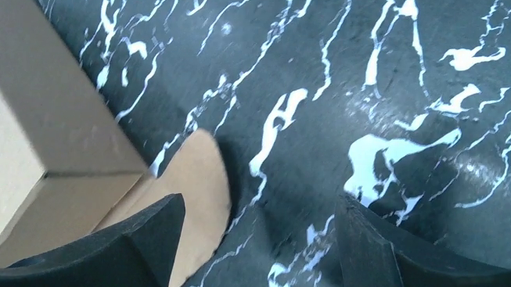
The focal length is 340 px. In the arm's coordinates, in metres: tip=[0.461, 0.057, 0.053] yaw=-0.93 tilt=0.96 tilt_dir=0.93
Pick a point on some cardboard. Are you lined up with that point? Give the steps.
Cardboard: pixel (42, 162)
Where the gripper would land if lowered vertically: (282, 197)
Gap right in the picture ≈ -0.089 m
Gap up in the picture ≈ 0.018 m
Picture right, in the arm's axes = (cos(yaw), sin(yaw)) = (cos(-0.93), sin(-0.93)) = (0.598, -0.802)
Picture up, in the arm's axes = (-sin(yaw), cos(yaw)) = (0.802, 0.598)
Move = gap right × picture right + gap up × picture up = -0.089 × (0.598, -0.802) + 0.018 × (0.802, 0.598) = (-0.039, 0.082) m
Goal = tip + move = (0.461, 0.057) + (-0.039, 0.082) = (0.422, 0.139) m
Length of the move = √((-0.039)² + 0.082²) = 0.091 m
Lined up (within 0.02 m)? 0.091 ≥ 0.02, so no
